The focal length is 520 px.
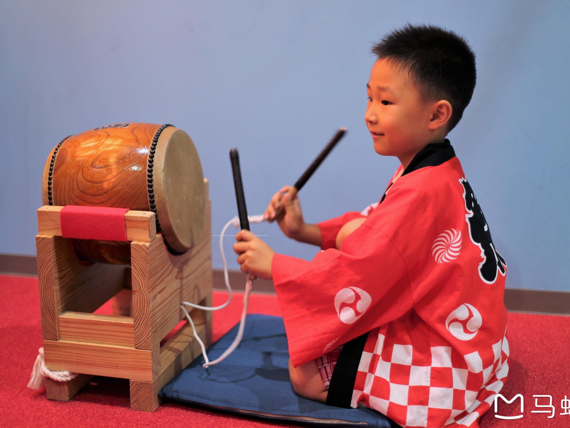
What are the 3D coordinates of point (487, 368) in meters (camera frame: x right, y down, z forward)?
(0.41, 0.32, 1.05)

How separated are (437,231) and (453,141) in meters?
0.77

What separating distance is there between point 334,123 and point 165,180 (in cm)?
79

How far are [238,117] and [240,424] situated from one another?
1.06 m

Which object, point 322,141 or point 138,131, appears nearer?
point 138,131

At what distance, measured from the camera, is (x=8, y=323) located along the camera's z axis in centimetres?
161

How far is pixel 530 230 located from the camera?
5.52 ft

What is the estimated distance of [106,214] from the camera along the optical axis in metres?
1.10

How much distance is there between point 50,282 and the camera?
116 centimetres

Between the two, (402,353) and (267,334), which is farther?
(267,334)

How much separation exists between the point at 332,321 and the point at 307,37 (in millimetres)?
1054

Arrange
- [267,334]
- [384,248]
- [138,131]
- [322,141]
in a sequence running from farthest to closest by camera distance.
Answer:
[322,141] → [267,334] → [138,131] → [384,248]

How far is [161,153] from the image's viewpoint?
1148mm

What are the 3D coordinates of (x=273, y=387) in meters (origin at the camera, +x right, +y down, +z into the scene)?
(-0.03, 0.40, 1.19)

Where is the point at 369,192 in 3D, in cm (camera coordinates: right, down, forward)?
(29, -7, 177)

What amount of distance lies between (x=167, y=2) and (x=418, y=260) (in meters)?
1.31

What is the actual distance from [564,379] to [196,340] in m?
0.95

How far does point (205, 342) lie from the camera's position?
4.81 feet

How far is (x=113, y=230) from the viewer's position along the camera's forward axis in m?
1.11

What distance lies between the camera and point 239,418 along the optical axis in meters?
1.14

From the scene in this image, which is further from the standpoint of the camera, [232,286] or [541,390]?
[232,286]

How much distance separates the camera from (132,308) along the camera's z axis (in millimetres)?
1122

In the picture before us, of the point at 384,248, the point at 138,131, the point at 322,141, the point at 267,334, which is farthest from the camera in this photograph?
the point at 322,141
